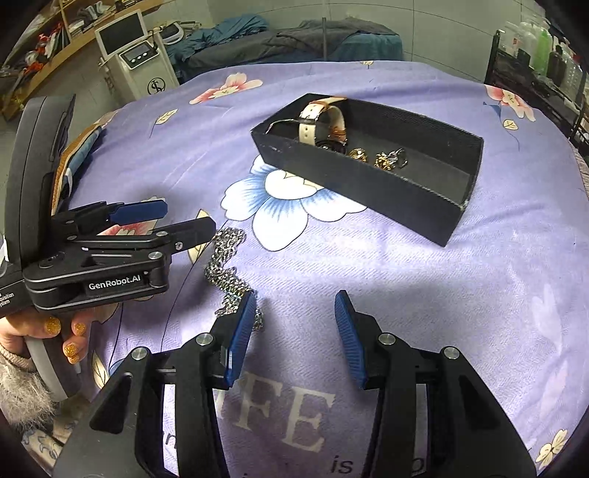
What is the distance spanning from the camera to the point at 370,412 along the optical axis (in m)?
0.09

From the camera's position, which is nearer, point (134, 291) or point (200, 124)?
point (134, 291)

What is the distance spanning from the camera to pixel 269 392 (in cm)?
10.7

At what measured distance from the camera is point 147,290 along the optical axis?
0.09 metres

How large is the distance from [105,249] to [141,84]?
1.57 m

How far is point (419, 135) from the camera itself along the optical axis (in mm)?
172

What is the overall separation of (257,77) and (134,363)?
0.53 m

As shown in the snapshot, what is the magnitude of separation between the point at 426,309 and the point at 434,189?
0.339ft

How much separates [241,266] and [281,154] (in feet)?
0.35

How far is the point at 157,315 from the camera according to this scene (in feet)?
0.49

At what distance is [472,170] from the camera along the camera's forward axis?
0.498ft

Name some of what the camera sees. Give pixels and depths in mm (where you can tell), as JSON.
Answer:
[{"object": "watch", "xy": [324, 121]}, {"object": "black box", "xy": [405, 198], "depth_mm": 131}, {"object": "silver chain", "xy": [228, 272]}]

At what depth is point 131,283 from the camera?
0.09 meters

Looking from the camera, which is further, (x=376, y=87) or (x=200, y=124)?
(x=200, y=124)

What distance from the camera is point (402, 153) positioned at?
19.1cm

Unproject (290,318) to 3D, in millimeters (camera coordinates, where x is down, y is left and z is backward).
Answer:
(50, 2, -132)

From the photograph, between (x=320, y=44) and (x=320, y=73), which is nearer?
(x=320, y=73)

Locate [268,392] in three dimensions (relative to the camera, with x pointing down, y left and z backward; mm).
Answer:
(89, 14, -107)
